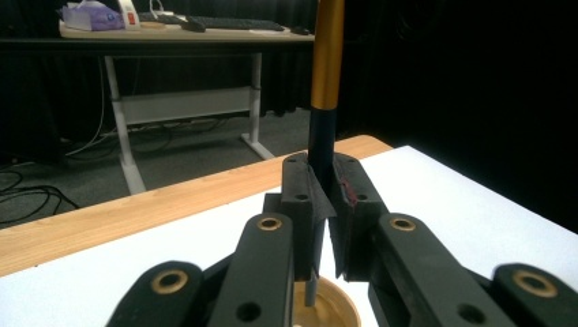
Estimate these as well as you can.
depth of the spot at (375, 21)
about 4.1 ft

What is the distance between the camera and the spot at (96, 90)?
about 4.9 ft

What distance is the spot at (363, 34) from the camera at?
about 4.3 ft

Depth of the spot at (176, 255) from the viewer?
about 1.0 ft

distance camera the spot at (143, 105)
about 4.9 ft

